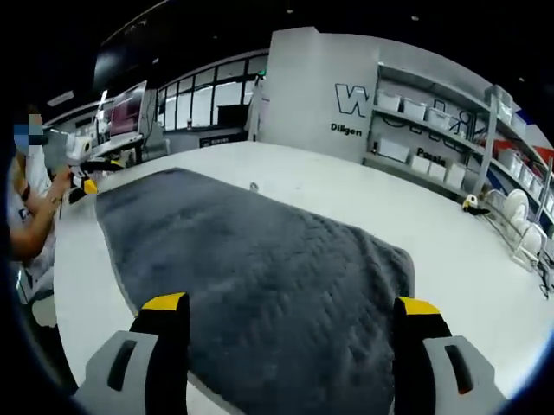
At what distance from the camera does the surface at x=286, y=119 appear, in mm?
2505mm.
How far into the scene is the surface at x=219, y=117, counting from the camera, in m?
3.488m.
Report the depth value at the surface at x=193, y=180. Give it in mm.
441mm.
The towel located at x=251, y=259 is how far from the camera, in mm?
226mm.
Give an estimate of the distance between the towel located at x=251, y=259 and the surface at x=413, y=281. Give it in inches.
9.0in.
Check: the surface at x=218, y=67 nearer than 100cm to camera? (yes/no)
No.
